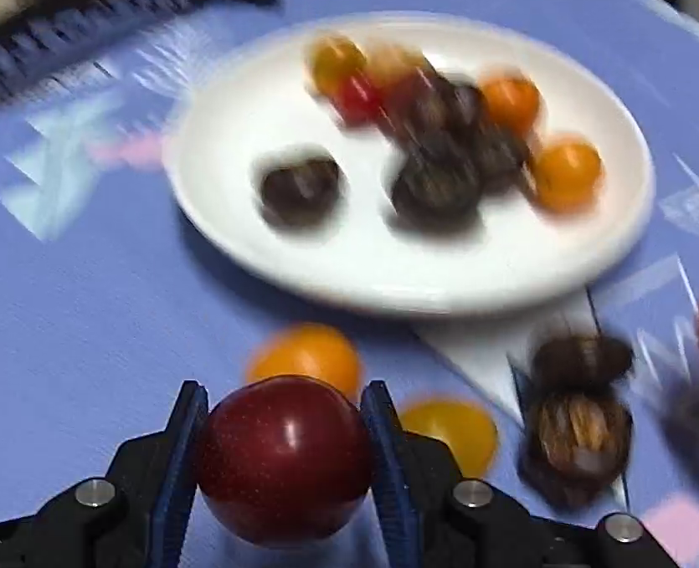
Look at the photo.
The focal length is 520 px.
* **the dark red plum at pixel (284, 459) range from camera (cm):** 9
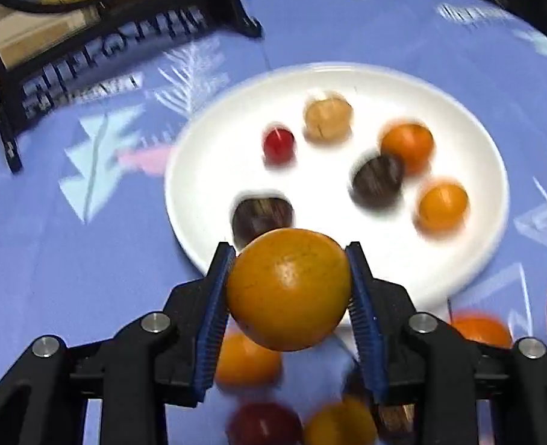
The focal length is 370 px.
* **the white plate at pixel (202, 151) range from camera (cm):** 30
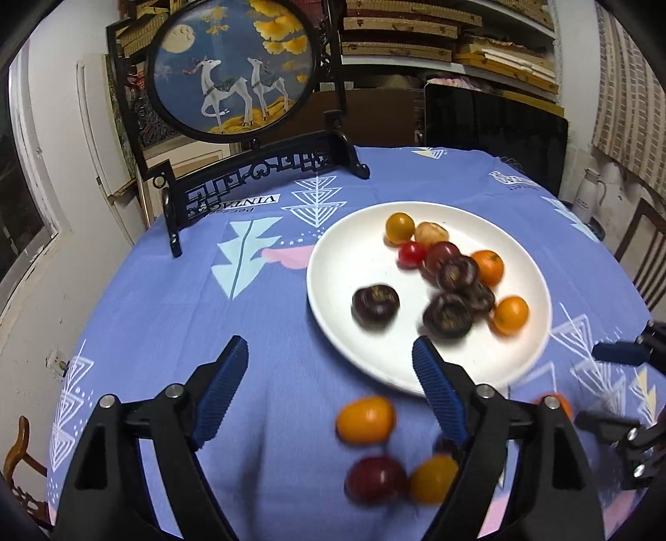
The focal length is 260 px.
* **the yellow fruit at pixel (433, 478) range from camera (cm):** 10
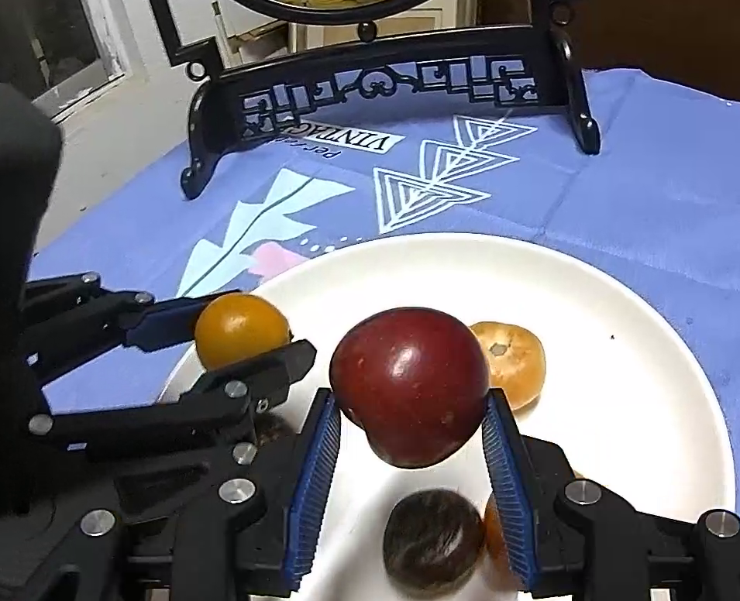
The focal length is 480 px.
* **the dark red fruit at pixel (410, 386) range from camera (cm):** 10
